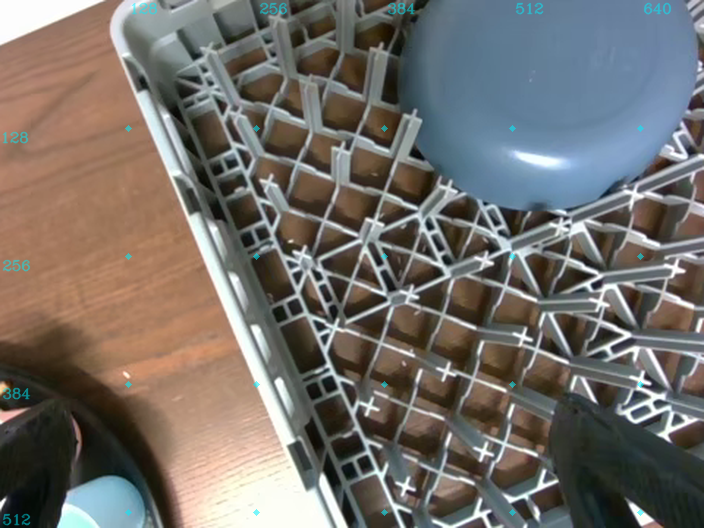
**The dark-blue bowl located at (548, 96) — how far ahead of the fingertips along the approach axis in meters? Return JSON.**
{"answer_m": 0.253}

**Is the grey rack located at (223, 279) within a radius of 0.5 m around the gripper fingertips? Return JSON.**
{"answer": true}

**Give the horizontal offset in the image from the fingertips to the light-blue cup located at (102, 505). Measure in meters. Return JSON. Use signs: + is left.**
{"left_m": 0.144}

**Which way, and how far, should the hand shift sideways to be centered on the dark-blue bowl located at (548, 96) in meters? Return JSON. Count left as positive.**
{"left_m": -0.154}

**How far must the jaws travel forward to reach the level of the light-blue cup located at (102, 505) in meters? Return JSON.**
{"answer_m": 0.156}

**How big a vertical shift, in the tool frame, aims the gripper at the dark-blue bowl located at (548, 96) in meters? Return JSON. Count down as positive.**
{"down_m": -0.042}

